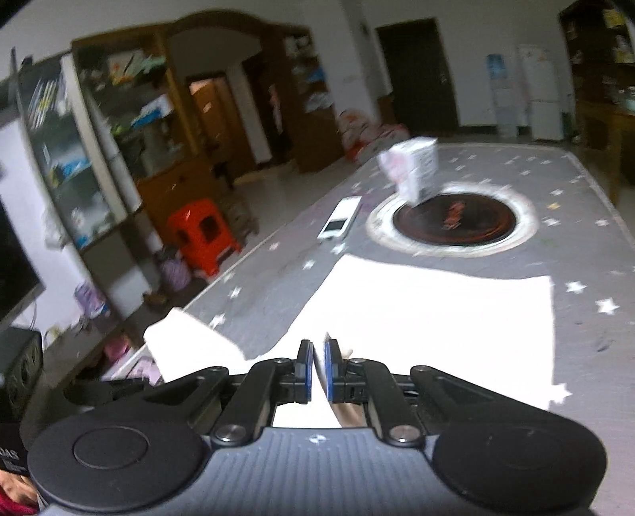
less depth (pixel (98, 205) vs pixel (143, 198)) = pixel (98, 205)
pixel (375, 297) distance from lens (m) = 0.34
viewer distance to pixel (537, 240) (m) = 0.35
